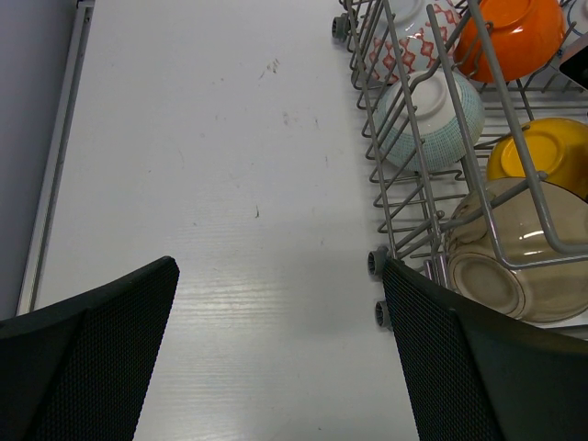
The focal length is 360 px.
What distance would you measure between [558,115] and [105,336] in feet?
1.873

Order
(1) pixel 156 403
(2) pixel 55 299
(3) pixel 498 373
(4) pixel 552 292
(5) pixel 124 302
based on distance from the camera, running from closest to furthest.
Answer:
(3) pixel 498 373 < (5) pixel 124 302 < (4) pixel 552 292 < (1) pixel 156 403 < (2) pixel 55 299

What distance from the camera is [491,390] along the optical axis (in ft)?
0.225

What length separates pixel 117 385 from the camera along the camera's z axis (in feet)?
0.330

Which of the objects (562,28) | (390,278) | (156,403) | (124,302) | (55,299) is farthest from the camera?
(562,28)

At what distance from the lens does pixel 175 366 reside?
0.346 metres

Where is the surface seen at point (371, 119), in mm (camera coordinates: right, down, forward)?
(85, -111, 387)

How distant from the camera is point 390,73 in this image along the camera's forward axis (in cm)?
37.9

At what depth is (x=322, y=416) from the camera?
340mm

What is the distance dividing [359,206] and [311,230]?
0.211 ft

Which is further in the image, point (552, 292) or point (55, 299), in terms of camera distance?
point (55, 299)

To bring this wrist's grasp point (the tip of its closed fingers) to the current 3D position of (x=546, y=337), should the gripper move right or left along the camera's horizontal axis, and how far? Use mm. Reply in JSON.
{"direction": "right", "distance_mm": 58}

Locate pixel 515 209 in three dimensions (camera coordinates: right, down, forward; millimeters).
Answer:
(153, -9, 245)

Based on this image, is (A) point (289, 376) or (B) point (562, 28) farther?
(B) point (562, 28)

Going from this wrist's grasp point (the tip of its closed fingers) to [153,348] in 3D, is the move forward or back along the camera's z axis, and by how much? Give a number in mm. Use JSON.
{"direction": "back", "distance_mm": 22}

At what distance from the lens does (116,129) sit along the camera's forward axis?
1.419 feet

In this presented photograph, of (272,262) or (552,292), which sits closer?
(552,292)

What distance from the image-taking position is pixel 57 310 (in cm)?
8.9

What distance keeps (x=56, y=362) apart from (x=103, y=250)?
34.1 centimetres

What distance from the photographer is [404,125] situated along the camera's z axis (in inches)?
12.00

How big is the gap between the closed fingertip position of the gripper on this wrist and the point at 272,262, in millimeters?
241

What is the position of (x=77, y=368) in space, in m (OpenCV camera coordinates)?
(-0.050, 0.034, 0.082)

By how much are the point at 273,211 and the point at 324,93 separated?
18.2 cm

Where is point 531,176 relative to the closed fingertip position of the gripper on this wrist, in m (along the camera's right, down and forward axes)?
(0.122, -0.040, 0.024)

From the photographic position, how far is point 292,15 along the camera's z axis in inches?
20.38

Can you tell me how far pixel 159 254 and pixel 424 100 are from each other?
0.308 m

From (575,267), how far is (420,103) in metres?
0.189
